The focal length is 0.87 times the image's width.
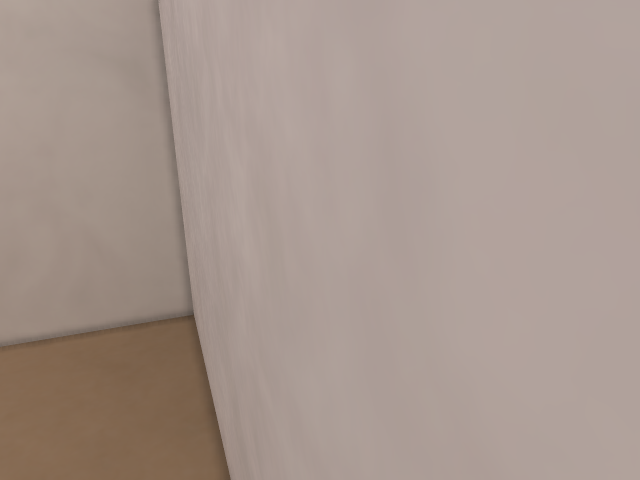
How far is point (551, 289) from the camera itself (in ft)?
0.552

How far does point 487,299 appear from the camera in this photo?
0.664 ft

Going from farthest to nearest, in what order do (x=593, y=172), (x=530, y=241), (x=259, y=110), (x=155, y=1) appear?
(x=155, y=1), (x=259, y=110), (x=530, y=241), (x=593, y=172)

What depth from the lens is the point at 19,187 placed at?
1.922 meters

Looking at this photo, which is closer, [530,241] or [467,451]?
[530,241]

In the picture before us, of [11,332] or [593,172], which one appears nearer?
[593,172]

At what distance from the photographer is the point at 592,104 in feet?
0.472

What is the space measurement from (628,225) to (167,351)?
2099mm

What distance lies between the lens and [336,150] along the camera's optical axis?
33.9 centimetres

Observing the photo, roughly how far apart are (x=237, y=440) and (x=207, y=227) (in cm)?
46.2

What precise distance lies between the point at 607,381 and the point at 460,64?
11.4 cm

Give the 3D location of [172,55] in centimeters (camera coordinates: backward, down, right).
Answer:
(-154.2, -50.5, -40.4)

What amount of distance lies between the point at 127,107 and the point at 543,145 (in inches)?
76.92

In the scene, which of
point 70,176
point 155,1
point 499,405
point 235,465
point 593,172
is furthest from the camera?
point 70,176

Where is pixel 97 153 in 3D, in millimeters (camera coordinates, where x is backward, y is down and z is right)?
(-1957, -301, -773)

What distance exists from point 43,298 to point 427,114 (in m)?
2.178

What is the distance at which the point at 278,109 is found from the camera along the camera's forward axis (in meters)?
0.464

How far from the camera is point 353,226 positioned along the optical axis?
328mm

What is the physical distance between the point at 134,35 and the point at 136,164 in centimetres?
43.6

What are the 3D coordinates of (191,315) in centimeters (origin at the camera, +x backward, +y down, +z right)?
(-231.8, 31.1, -52.9)

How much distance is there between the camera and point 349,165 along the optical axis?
12.62 inches

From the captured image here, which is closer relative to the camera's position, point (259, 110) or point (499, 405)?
point (499, 405)

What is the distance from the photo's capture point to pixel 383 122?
26.8cm
